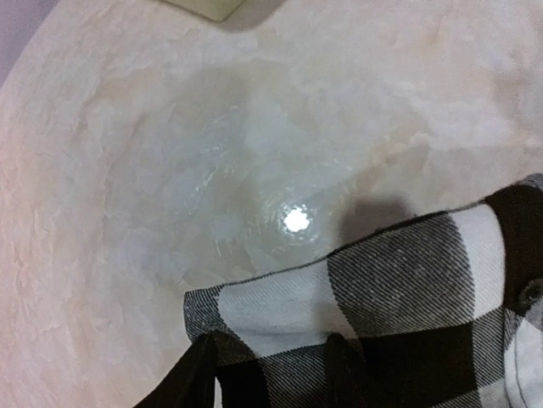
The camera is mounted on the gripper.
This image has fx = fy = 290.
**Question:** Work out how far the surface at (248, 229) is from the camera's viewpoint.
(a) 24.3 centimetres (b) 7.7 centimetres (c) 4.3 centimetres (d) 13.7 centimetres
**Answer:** (d) 13.7 centimetres

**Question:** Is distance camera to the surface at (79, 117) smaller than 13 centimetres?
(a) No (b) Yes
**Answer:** (a) No

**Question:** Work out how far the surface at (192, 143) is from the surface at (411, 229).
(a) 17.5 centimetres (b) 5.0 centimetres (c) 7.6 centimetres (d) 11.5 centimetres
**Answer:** (d) 11.5 centimetres

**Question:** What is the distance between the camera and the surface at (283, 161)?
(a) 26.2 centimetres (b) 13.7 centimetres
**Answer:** (b) 13.7 centimetres

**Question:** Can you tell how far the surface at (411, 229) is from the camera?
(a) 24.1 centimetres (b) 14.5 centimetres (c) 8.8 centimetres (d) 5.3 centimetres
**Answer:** (c) 8.8 centimetres

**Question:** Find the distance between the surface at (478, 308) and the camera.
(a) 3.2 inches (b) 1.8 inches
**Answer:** (a) 3.2 inches

